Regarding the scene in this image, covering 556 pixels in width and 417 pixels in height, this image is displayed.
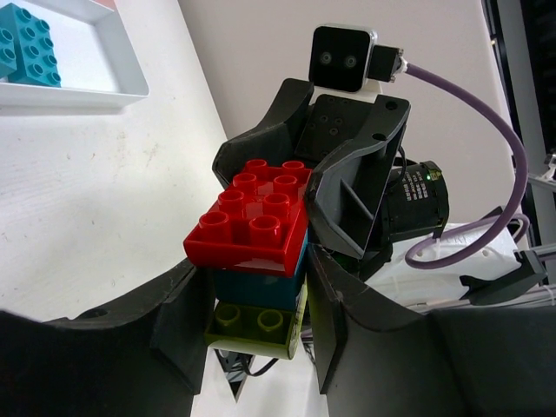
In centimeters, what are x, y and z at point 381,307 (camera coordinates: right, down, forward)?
(2.4, 2.2, 7.9)

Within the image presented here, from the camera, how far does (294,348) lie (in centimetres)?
12.4

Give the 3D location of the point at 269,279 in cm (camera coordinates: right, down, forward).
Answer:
(-0.3, 2.3, 11.6)

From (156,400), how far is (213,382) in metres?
0.39

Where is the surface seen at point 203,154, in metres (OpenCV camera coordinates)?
(-0.132, -0.103, 0.590)

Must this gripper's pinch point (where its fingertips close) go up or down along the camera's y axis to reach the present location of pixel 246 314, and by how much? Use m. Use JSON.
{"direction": "down", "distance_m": 0.020}

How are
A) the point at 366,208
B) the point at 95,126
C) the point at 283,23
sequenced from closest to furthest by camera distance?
the point at 366,208 → the point at 95,126 → the point at 283,23

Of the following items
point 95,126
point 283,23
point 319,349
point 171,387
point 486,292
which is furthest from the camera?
point 283,23

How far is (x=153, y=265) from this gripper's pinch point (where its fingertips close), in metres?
0.27

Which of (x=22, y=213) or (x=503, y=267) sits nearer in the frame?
(x=22, y=213)

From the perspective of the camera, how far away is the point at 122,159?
380 mm

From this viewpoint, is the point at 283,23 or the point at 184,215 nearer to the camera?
the point at 184,215

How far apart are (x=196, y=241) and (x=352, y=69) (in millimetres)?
188

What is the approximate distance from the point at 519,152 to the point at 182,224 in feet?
1.26

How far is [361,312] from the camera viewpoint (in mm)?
75

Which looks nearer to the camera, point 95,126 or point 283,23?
point 95,126

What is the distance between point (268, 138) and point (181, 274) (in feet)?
0.32

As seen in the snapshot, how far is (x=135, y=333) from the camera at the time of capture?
62mm

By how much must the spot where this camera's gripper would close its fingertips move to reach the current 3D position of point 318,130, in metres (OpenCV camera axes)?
(0.031, -0.071, 0.074)

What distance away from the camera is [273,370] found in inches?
24.08

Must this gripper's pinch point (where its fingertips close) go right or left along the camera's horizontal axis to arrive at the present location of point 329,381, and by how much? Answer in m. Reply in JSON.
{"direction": "right", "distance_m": 0.020}

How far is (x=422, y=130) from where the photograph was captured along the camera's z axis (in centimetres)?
72.1

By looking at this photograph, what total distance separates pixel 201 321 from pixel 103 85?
364mm

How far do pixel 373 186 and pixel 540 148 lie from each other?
14.590ft

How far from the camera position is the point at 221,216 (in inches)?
4.41

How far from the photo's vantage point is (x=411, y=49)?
673 mm

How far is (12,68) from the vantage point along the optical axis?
25.3 centimetres
